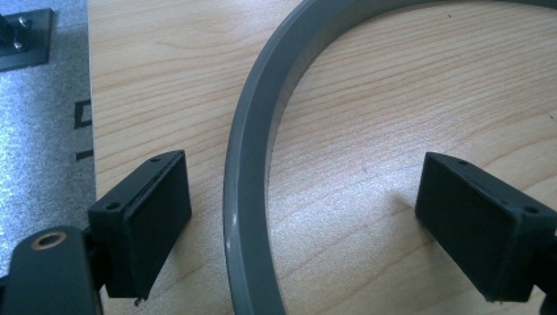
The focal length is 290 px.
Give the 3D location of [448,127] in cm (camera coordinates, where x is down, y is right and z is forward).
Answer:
(-1.3, 7.2, 12.0)

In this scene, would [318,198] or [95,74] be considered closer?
[318,198]

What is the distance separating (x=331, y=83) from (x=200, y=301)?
0.335ft

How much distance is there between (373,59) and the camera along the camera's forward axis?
0.138 m

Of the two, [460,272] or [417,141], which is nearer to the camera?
[460,272]

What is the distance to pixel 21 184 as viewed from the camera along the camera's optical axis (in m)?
0.777

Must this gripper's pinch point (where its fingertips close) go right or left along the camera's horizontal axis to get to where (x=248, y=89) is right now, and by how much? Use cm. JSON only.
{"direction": "left", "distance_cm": 1.9}

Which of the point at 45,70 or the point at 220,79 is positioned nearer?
the point at 220,79

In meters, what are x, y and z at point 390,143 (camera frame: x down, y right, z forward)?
(-0.006, 0.046, 0.116)

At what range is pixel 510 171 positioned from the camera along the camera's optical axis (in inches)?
4.36

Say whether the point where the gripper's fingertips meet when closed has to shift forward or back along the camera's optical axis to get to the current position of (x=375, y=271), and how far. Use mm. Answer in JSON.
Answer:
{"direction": "back", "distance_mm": 20}

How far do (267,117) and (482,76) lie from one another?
11.3 centimetres

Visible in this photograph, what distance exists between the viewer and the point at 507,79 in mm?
132

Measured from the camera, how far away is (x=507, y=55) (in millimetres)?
139

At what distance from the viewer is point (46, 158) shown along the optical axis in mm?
816

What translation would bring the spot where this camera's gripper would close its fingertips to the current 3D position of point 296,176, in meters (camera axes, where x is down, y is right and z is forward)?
(0.000, -0.003, -0.004)

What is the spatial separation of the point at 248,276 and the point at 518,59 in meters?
0.162

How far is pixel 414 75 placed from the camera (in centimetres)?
13.3

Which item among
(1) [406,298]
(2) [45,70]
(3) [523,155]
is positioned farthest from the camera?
(2) [45,70]

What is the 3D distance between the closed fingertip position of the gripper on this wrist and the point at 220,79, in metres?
0.060

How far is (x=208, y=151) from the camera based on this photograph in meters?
0.114

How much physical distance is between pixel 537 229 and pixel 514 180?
0.205 feet

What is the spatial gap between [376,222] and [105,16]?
0.168 meters

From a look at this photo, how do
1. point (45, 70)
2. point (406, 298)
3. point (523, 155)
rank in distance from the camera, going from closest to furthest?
point (406, 298) → point (523, 155) → point (45, 70)

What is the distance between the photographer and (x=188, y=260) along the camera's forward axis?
3.74 inches

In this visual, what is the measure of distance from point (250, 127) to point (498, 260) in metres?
0.068

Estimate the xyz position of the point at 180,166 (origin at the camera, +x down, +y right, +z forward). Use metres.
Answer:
(0.003, -0.029, 0.085)
